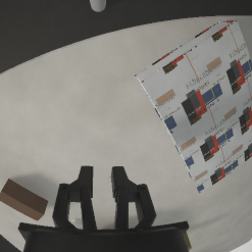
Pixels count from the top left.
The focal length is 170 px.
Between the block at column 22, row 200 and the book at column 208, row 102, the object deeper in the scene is the block.
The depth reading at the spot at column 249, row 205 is 0.329m.
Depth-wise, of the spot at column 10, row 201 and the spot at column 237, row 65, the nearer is the spot at column 237, row 65.
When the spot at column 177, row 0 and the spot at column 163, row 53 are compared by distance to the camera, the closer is the spot at column 163, row 53.
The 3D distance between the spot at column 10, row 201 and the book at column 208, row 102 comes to 0.274m.
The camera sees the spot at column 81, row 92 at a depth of 0.163m.
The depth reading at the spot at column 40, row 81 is 0.152m.
